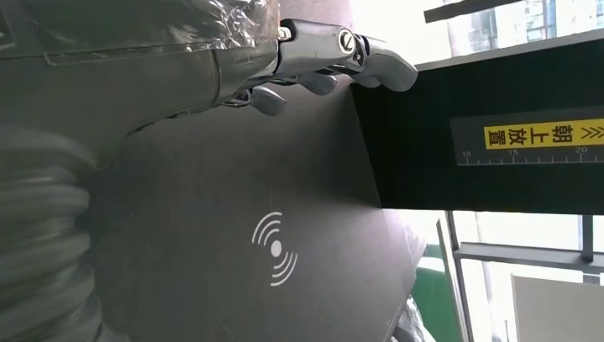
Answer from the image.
depth from camera for point <542, 143>
Measure in cm. Answer: 28.0
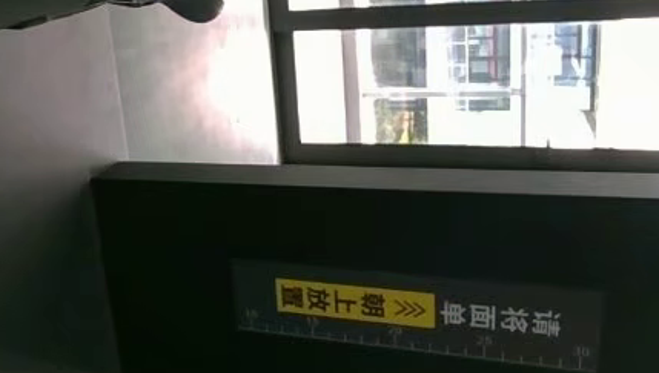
depth from camera for point <400, 270>
Measure in cm. Answer: 36.4
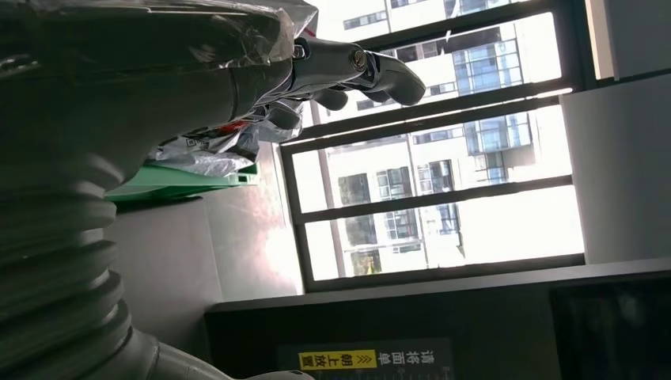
depth from camera for point <662, 162>
Measure in cm. Answer: 180.5
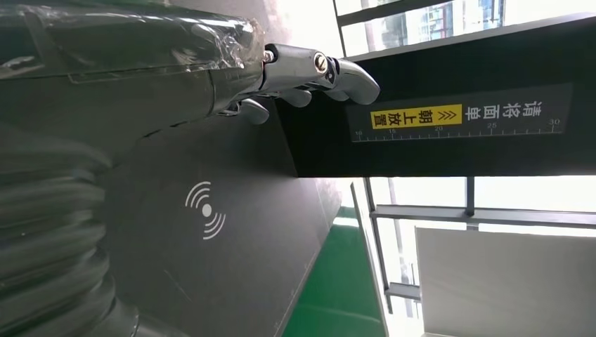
depth from camera for point <445, 48>
Measure in cm. Answer: 27.5
